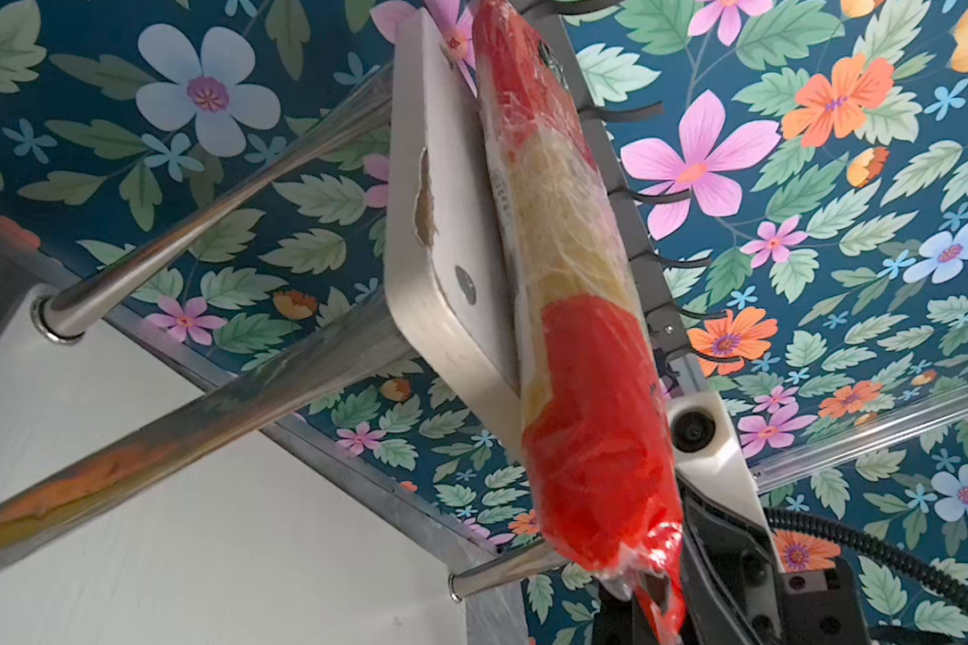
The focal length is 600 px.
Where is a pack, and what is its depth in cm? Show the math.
Position in the image: (573, 292)
Edges: (519, 332), (640, 311)
Apparent size = √((640 − 519)² + (332 − 311)²) = 123 px
Physical size ≈ 3.5 cm
Distance = focal length × physical size ÷ apparent size = 600 × 3.5 ÷ 123 = 17.1 cm
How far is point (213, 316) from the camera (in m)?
0.549
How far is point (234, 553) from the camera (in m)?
0.421
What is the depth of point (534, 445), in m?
0.150
